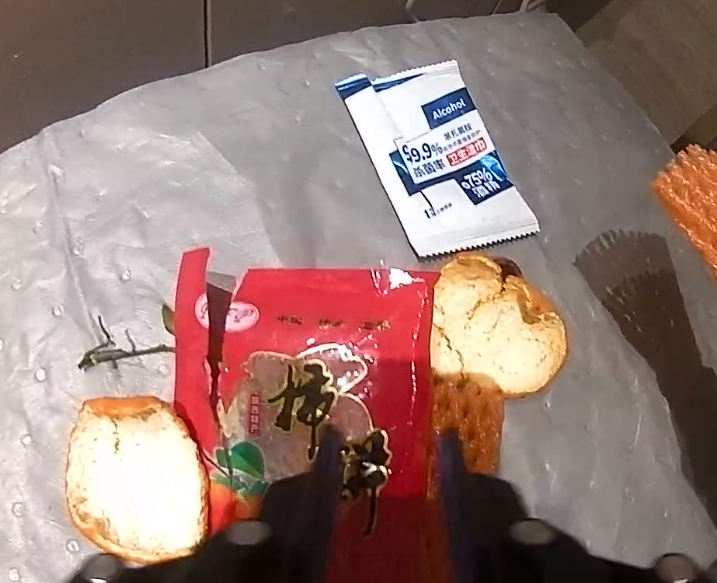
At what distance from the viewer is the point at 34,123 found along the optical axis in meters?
0.27

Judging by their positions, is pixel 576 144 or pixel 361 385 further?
pixel 576 144

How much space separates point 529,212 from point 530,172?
0.04 m

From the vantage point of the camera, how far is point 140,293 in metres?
0.18

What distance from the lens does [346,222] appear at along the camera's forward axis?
8.35 inches

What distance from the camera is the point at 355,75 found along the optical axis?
25.1 centimetres

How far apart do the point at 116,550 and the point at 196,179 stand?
15.7 centimetres

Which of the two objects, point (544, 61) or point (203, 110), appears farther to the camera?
point (544, 61)

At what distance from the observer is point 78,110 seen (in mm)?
292

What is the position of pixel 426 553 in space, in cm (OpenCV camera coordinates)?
(2.1, 8.5, 13.8)

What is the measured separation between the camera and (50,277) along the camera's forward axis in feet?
0.58

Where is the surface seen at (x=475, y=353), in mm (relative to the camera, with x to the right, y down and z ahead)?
(44, 23, 175)

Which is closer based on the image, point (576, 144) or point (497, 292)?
point (497, 292)

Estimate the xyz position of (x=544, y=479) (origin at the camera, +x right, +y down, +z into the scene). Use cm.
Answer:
(8.0, 8.0, 18.4)

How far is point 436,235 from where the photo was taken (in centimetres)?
21.2

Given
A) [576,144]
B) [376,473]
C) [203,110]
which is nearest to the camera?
[376,473]

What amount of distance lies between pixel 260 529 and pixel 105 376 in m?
0.12

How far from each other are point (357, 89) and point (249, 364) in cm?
16.2

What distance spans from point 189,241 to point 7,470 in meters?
0.12

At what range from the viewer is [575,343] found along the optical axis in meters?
0.21

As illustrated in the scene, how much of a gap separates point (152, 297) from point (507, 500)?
0.507 ft

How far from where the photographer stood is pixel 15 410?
15.4 centimetres

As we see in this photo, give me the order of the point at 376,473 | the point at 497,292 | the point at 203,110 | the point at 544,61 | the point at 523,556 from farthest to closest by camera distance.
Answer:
1. the point at 544,61
2. the point at 203,110
3. the point at 497,292
4. the point at 376,473
5. the point at 523,556
